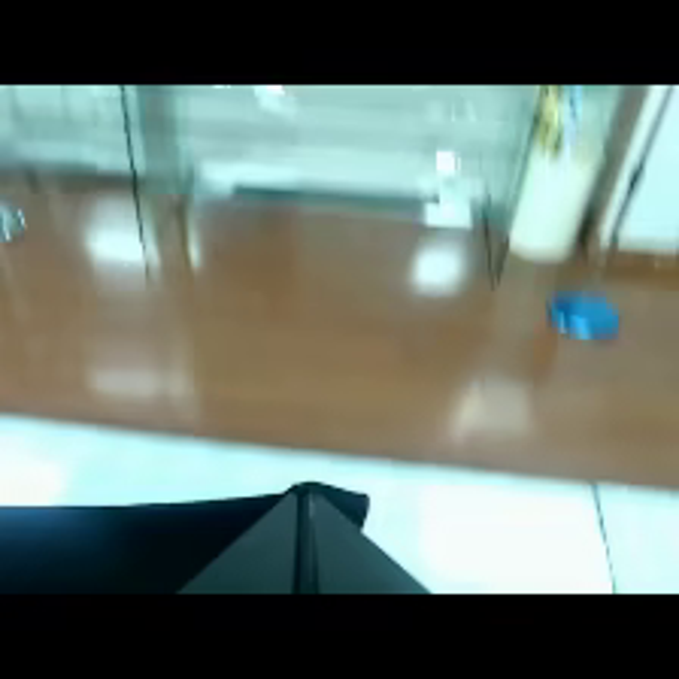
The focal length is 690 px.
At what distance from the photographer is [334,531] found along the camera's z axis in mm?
162

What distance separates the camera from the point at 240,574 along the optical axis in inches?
5.42

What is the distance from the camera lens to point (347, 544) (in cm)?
15.5
